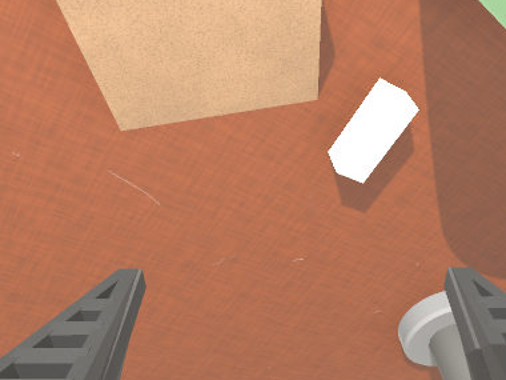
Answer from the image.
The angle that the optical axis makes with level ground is 51°.
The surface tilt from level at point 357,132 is 89°.
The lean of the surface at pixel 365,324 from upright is 90°.
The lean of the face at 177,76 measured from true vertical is 69°.
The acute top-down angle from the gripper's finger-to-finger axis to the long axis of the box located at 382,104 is 59°.
